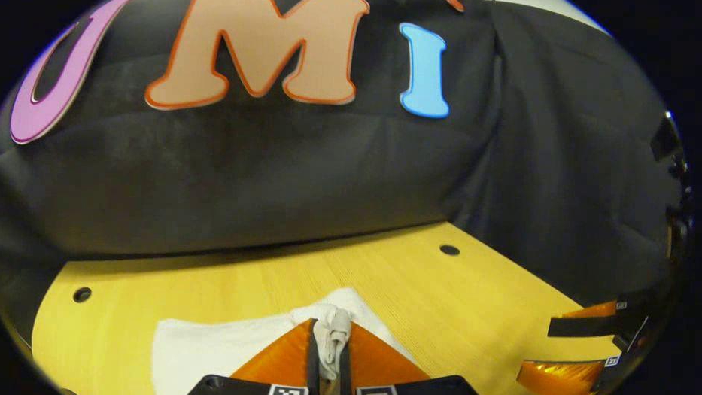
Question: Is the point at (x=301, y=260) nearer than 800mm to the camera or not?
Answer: yes

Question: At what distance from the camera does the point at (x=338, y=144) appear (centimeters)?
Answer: 41.1cm

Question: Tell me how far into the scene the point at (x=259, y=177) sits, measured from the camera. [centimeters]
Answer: 36.3cm

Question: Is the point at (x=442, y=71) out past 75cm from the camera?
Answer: no

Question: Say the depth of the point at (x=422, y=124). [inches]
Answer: 19.1in

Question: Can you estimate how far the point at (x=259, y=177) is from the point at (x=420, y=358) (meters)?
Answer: 0.396m

